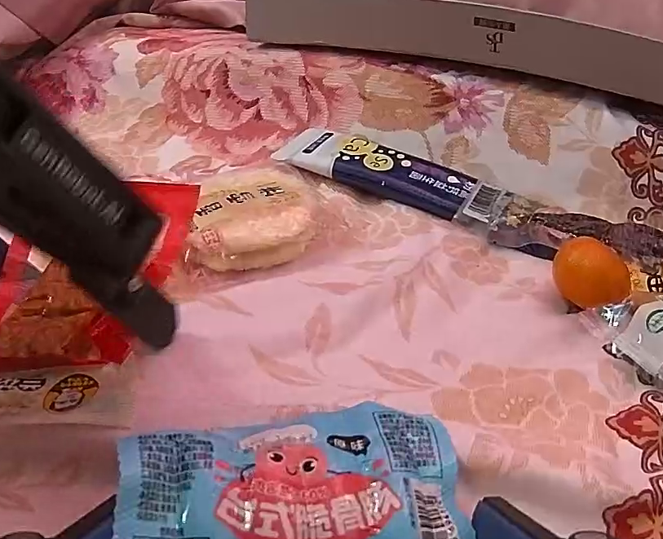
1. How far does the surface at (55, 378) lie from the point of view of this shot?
7.4 inches
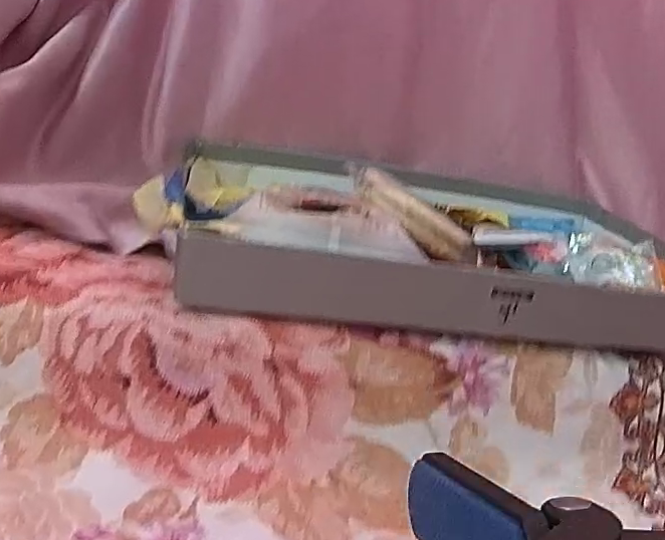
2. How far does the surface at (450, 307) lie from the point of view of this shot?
14.2 inches
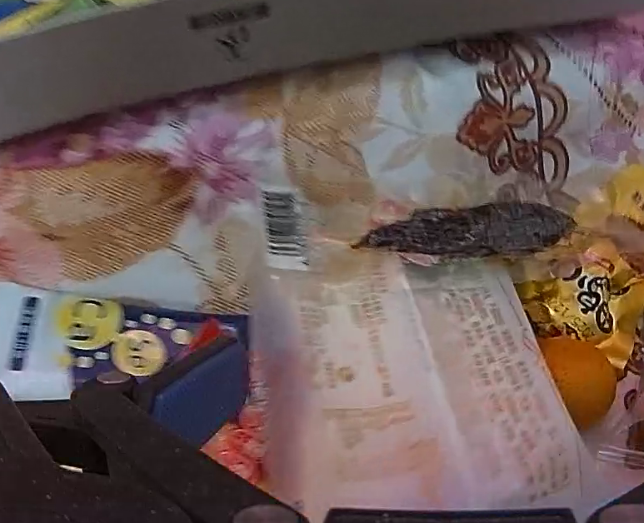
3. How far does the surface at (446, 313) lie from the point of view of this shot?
7.1 inches
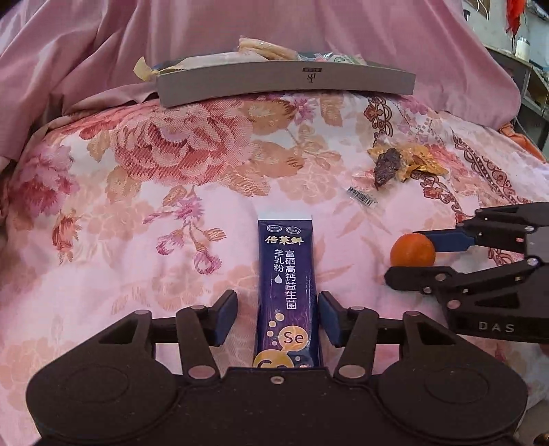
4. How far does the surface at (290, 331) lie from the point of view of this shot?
4.9 inches
